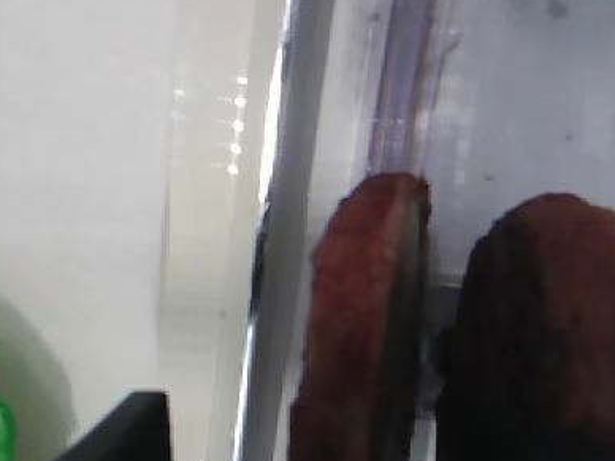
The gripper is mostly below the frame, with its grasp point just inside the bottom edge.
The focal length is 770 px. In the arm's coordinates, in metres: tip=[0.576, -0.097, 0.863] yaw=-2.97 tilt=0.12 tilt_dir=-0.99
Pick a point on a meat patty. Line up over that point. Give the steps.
Meat patty: at (352, 411)
Where the gripper would land: (313, 441)
Offset right in the picture ~ 0.006 m
Offset up in the picture ~ 0.010 m
Picture right, in the arm's axes = (cos(yaw), sin(yaw)) = (cos(-2.97), sin(-2.97)) = (-0.985, -0.171)
Picture up, in the arm's axes = (-sin(yaw), cos(yaw)) = (0.171, -0.985)
Move = offset right * picture right + offset up * picture up = 0.006 * (-0.985, -0.171) + 0.010 * (0.171, -0.985) = (-0.004, -0.011) m
New position = tip + move = (0.576, -0.097) + (-0.004, -0.011) = (0.572, -0.108) m
Distance to move = sqrt((-0.004)**2 + (-0.011)**2) = 0.012 m
Lined up to begin with (within 0.02 m)? 0.012 < 0.02, so yes
